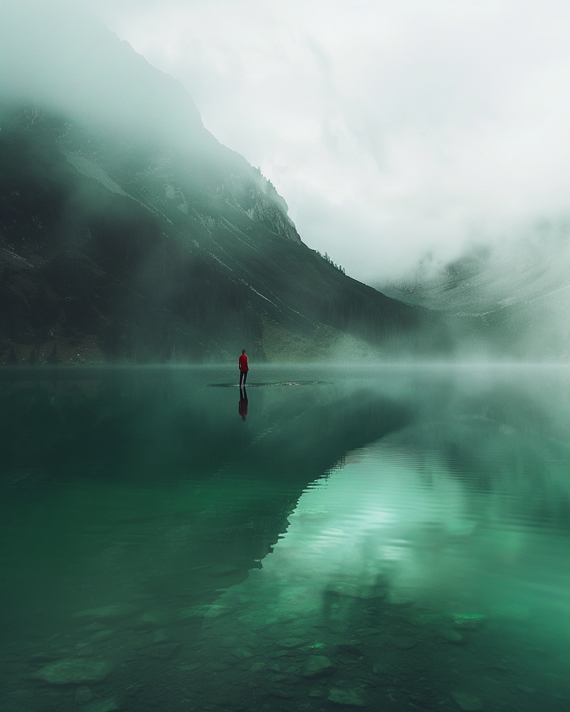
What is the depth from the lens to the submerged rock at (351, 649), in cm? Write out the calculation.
Opposite edges: (335, 646), (362, 652)
Physical size across the view ≈ 36.6 cm
Size in the image = √((362 − 335)² + (652 − 646)²) = 28 px
Focal length ≈ 570 px
Depth = focal length × physical size ÷ size in the image = 570 × 36.6 ÷ 28 = 745.1 cm
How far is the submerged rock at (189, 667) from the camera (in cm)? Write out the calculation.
Opposite edges: (178, 668), (200, 665)
Physical size across the view ≈ 27.6 cm
Size in the image = √((200 − 178)² + (668 − 665)²) = 22 px
Depth = focal length × physical size ÷ size in the image = 570 × 27.6 ÷ 22 = 715.1 cm
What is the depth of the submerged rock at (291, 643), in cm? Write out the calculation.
Opposite edges: (277, 643), (305, 640)
Physical size across the view ≈ 37.8 cm
Size in the image = √((305 − 277)² + (643 − 640)²) = 28 px
Depth = focal length × physical size ÷ size in the image = 570 × 37.8 ÷ 28 = 769.5 cm
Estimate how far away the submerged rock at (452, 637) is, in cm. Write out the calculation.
Opposite edges: (438, 630), (464, 641)
Physical size across the view ≈ 38.9 cm
Size in the image = √((464 − 438)² + (641 − 630)²) = 28 px
Depth = focal length × physical size ÷ size in the image = 570 × 38.9 ÷ 28 = 791.9 cm
